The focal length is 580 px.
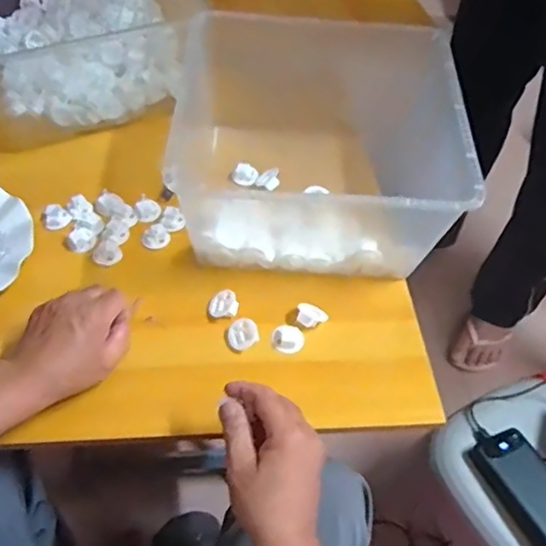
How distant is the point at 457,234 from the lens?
133.9 cm

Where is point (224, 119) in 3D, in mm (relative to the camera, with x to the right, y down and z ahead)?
(-68, -209, 813)

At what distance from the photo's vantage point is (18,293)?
59.9 centimetres

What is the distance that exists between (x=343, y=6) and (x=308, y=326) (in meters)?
0.74

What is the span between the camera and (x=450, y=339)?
3.995 feet

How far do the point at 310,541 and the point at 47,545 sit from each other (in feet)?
1.17

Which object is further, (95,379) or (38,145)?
(38,145)

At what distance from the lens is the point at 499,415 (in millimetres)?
797

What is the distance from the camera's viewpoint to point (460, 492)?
0.74 meters

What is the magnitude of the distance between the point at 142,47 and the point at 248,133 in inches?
7.43

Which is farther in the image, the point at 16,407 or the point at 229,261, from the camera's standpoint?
the point at 229,261

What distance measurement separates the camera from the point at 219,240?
2.050 feet

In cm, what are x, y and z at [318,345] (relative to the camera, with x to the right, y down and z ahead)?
(4.6, 7.7, 60.5)

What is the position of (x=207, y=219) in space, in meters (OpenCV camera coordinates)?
(-0.071, -0.056, 0.627)

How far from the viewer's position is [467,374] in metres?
1.17

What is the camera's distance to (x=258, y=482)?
412 mm

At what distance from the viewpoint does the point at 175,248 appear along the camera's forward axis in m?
0.67

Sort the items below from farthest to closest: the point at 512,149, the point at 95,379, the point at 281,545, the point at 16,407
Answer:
the point at 512,149
the point at 95,379
the point at 16,407
the point at 281,545

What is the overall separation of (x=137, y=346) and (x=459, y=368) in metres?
0.78

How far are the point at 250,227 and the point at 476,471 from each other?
1.394ft

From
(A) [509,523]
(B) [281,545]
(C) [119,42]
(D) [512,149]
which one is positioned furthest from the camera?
(D) [512,149]

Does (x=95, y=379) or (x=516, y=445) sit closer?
(x=95, y=379)

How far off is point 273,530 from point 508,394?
527mm
